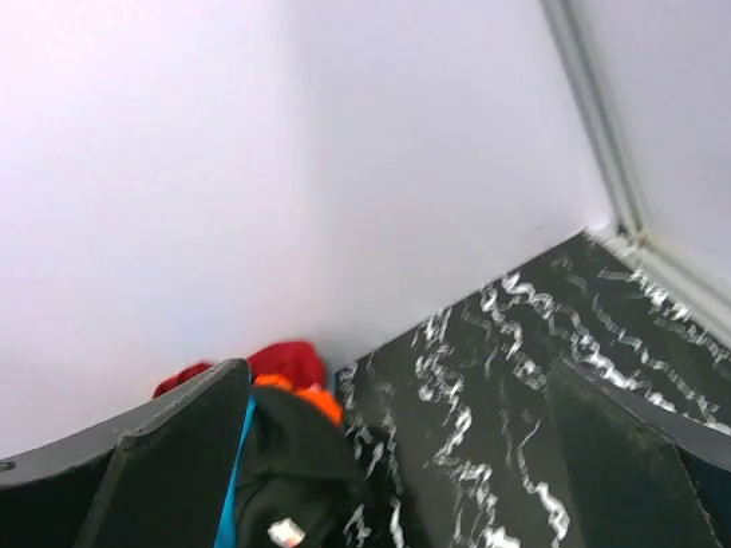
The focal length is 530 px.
fingertip-to-small white tag seen at (285,533) lateral offset: Left by 97 mm
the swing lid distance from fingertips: Swing lid not visible
